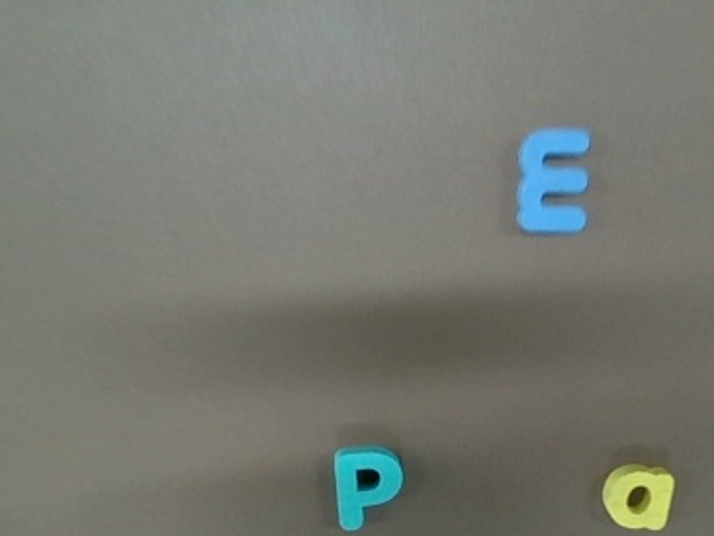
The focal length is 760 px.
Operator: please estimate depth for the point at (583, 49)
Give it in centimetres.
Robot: 26.9 centimetres
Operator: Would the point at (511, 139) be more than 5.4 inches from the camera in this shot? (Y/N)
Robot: Y
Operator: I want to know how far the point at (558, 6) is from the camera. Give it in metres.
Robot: 0.267 metres
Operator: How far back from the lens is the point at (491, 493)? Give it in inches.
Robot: 11.4 inches
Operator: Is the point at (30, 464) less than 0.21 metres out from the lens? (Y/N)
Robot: N
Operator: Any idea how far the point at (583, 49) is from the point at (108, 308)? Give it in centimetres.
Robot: 19.4 centimetres
